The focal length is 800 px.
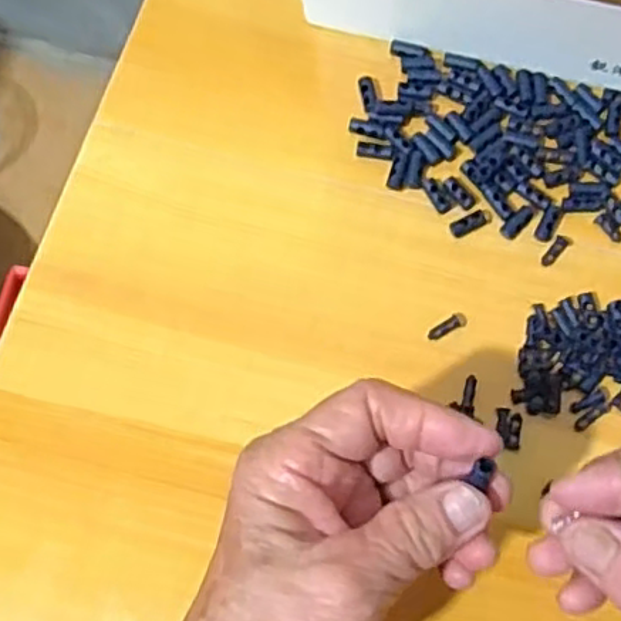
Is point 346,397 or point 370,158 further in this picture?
point 370,158

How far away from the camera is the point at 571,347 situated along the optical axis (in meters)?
0.364

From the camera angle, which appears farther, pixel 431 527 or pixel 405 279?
pixel 405 279

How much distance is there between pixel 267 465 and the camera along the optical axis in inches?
10.73

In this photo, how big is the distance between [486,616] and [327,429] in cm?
13.5

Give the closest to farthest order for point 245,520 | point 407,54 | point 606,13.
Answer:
point 245,520
point 606,13
point 407,54

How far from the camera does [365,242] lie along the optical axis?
39.8 centimetres

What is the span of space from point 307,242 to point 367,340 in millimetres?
58

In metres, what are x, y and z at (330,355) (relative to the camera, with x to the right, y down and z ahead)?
(0.011, 0.022, 0.384)

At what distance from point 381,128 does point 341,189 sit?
3.8 cm

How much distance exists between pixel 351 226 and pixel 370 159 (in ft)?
0.120

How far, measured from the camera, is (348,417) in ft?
0.900

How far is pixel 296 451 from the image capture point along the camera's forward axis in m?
0.270

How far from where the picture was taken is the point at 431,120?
40.6 centimetres

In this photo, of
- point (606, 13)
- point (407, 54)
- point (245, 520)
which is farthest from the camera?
point (407, 54)

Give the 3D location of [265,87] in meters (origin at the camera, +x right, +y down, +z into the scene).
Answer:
(-0.022, -0.117, 0.429)

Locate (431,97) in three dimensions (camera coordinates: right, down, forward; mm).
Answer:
(64, -111, 411)

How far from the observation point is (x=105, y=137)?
43.0 centimetres

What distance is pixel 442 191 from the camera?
0.396 meters

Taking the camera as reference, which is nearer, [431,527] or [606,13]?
[431,527]

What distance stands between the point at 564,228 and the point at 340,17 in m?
0.159

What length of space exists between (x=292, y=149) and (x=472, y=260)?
4.29 inches

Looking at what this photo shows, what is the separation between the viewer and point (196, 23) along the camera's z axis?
445 millimetres
